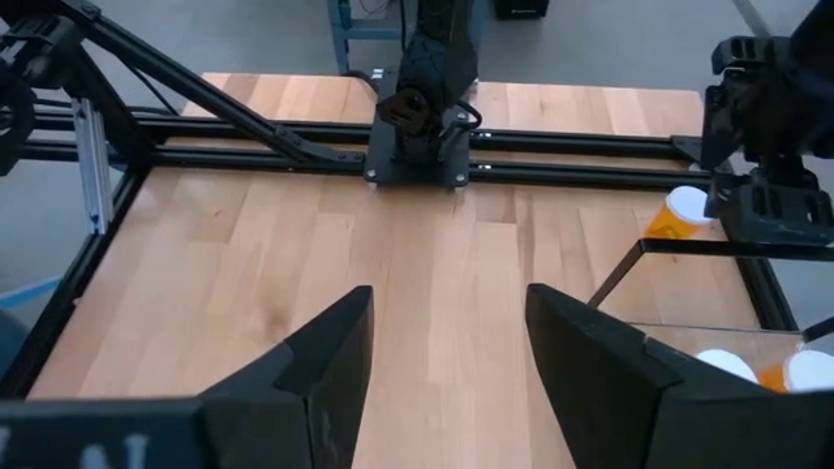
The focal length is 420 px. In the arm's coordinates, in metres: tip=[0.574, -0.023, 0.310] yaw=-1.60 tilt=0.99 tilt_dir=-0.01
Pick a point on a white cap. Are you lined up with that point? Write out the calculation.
White cap: at (687, 197)
Where the gripper would land if lowered straight down: (434, 463)
Error right in the picture ≈ 0.262 m
Error up in the picture ≈ 0.230 m
Picture right, in the arm's axes = (cos(yaw), sin(yaw)) = (cos(-1.60), sin(-1.60)) = (-0.029, -1.000)
Picture up, in the arm's axes = (-sin(yaw), cos(yaw)) = (1.000, -0.029)
Move = error right · picture right + error up · picture up = 0.262 · (-0.029, -1.000) + 0.230 · (1.000, -0.029) = (0.222, -0.269) m
Target = tip + move = (0.574, -0.023) + (0.222, -0.269) = (0.796, -0.292) m
Distance to move = √(0.222² + (-0.269)²) = 0.349 m
Lined up (within 0.02 m)? 0.349 ≥ 0.02, so no
